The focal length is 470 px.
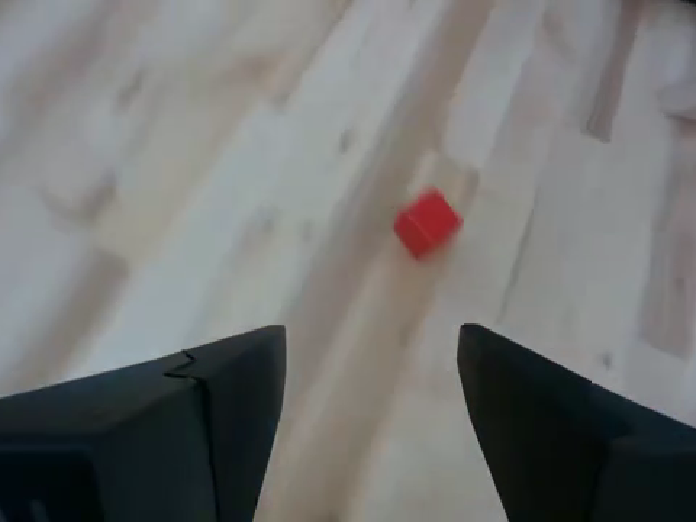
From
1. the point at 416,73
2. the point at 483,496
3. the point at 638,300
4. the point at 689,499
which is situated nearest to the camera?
the point at 689,499

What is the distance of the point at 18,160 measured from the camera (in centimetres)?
29.5

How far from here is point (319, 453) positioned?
0.862ft

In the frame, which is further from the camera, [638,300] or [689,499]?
[638,300]

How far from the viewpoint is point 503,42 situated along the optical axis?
418 millimetres

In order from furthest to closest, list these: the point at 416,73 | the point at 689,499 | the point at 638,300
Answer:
1. the point at 416,73
2. the point at 638,300
3. the point at 689,499

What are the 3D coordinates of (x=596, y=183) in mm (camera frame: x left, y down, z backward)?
(-195, -61, -376)

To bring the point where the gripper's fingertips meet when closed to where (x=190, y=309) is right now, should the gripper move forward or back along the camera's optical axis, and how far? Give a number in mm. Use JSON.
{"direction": "forward", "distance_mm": 170}

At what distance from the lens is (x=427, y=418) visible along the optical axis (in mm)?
282

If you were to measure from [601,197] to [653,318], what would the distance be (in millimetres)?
97

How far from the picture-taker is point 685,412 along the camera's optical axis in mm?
315

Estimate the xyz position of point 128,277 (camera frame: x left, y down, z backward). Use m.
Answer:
(0.134, 0.010, -0.280)

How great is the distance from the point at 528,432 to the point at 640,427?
1.8 centimetres

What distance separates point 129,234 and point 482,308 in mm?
233

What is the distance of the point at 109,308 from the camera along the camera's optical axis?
27.1 centimetres

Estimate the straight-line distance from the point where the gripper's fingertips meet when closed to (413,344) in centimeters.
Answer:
19.4

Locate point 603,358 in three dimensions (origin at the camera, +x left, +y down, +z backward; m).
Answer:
(-0.171, 0.066, -0.318)

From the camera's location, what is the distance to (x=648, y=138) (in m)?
0.405

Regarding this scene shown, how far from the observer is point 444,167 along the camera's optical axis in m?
0.354

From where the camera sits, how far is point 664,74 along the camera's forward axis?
0.439 metres

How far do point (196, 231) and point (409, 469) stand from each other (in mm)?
194

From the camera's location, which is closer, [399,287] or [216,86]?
[399,287]

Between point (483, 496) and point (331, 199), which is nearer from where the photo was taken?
point (483, 496)

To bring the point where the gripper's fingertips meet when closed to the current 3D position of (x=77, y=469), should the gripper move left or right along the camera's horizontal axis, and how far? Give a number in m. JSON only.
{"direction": "left", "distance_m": 0.026}

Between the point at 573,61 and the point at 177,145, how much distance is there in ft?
1.143

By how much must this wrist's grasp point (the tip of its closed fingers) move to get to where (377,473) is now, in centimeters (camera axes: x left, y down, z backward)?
(-1.1, 10.0, -15.5)

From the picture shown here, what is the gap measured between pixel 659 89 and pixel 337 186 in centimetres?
32.0
